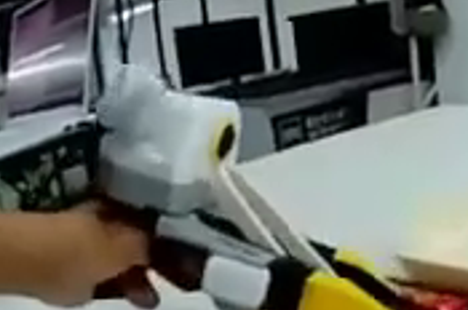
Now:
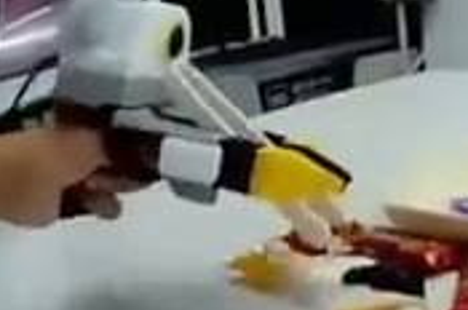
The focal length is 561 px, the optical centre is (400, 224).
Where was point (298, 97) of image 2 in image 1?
[311, 132]
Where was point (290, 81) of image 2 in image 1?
[303, 115]
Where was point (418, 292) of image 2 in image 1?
out of view
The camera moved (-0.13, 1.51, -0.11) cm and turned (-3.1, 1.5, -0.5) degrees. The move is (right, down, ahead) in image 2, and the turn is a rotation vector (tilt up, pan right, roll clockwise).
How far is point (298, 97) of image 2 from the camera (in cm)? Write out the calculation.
Same point in image 1: (311, 132)
Lens distortion: small
Without the rotation = (311, 132) rotated by (3.1, -1.5, 0.5) degrees = (296, 99)
Parallax in x = 296 - 298 = -2 px, too small to triangulate
Depth ≈ 234.5 cm
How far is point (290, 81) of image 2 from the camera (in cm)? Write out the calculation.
Same point in image 1: (303, 115)
Lens distortion: too large to triangulate
Depth ≈ 229.1 cm
